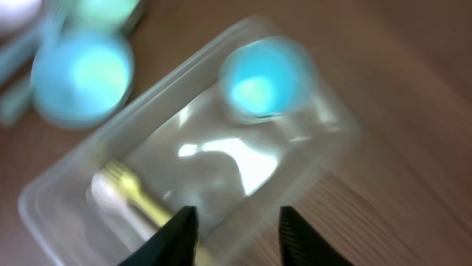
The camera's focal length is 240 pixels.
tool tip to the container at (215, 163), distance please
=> 0.269 meters.
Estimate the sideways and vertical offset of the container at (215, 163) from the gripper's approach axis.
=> Left: 0.029 meters, then down: 0.122 meters.
